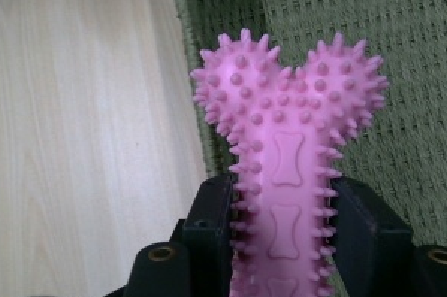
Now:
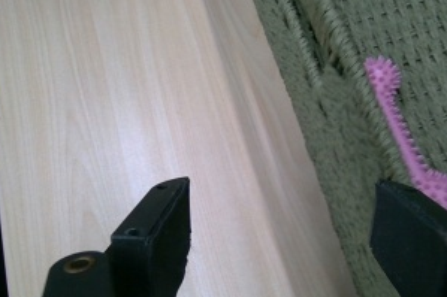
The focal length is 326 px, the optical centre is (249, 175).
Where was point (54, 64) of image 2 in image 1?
[15, 102]
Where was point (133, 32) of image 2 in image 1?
[90, 77]
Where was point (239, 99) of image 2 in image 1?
[180, 156]
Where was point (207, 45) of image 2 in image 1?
[156, 99]
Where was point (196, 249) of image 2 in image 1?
hidden
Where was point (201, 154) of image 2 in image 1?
[142, 204]
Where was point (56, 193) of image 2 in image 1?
[12, 226]
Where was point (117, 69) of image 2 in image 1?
[73, 114]
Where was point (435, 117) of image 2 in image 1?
hidden
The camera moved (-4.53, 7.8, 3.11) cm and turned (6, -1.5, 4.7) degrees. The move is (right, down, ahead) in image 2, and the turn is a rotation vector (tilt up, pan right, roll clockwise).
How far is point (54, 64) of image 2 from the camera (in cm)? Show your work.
In image 1: (15, 102)
Lens distortion: small
Without the rotation = (15, 102) rotated by (-6, 1.5, -4.7) degrees = (27, 156)
Disparity in y = 156 − 64 = 92 px
Pixels from centre = 156 − 175 = -19 px
Depth = (focal length × move down − pixels from centre × move ahead) ÷ disparity = (326 × 7.8 − (-19) × 3.11) ÷ 92 = (2542.8 − (-59.09)) ÷ 92 = 2601.89 ÷ 92 = 28.3 cm
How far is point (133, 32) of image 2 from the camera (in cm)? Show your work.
In image 1: (90, 77)
Lens distortion: small
Without the rotation = (90, 77) rotated by (-6, 1.5, -4.7) degrees = (98, 127)
Disparity in y = 127 − 32 = 95 px
Pixels from centre = 127 − 175 = -48 px
Depth = (focal length × move down − pixels from centre × move ahead) ÷ disparity = (326 × 7.8 − (-48) × 3.11) ÷ 95 = (2542.8 − (-149.28)) ÷ 95 = 2692.08 ÷ 95 = 28.3 cm
